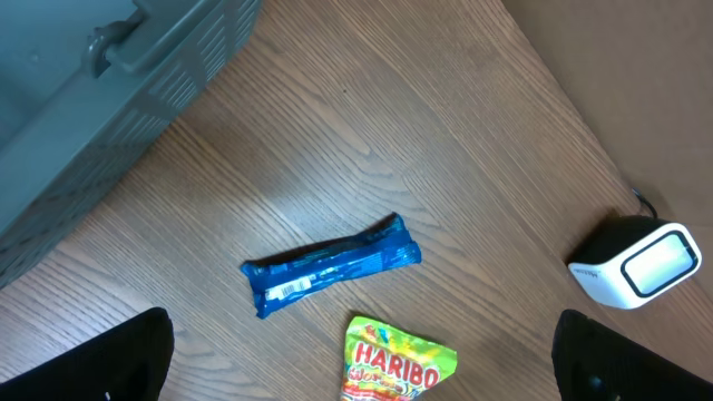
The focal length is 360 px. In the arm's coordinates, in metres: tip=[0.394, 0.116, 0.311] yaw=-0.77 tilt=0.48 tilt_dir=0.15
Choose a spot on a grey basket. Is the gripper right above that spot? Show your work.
Grey basket: at (82, 121)
Going straight down, the gripper lands at: (271, 208)
Offset right in the picture ≈ -0.097 m
Offset up in the picture ≈ 0.062 m
Picture right, in the arm's axes = (cos(yaw), sin(yaw)) = (cos(-0.77), sin(-0.77)) = (0.718, -0.696)
Picture up, in the arm's axes = (-sin(yaw), cos(yaw)) = (0.696, 0.718)
Move = offset right · picture right + offset up · picture up = -0.097 · (0.718, -0.696) + 0.062 · (0.696, 0.718) = (-0.026, 0.112) m
Target = tip + move = (0.394, 0.116) + (-0.026, 0.112) = (0.368, 0.228) m
Length of the move = √((-0.026)² + 0.112²) = 0.115 m
Lined up (within 0.02 m)? 0.115 ≥ 0.02, so no
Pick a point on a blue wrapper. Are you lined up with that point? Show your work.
Blue wrapper: at (380, 250)
Going straight down, the gripper lands at: (271, 208)
Offset right in the picture ≈ 0.115 m
Offset up in the picture ≈ -0.046 m
Picture right, in the arm's axes = (cos(yaw), sin(yaw)) = (cos(-0.77), sin(-0.77)) = (0.718, -0.696)
Picture up, in the arm's axes = (-sin(yaw), cos(yaw)) = (0.696, 0.718)
Move = offset right · picture right + offset up · picture up = 0.115 · (0.718, -0.696) + (-0.046) · (0.696, 0.718) = (0.051, -0.113) m
Target = tip + move = (0.394, 0.116) + (0.051, -0.113) = (0.445, 0.003) m
Length of the move = √(0.051² + (-0.113)²) = 0.124 m
Lined up (within 0.02 m)? 0.124 ≥ 0.02, so no
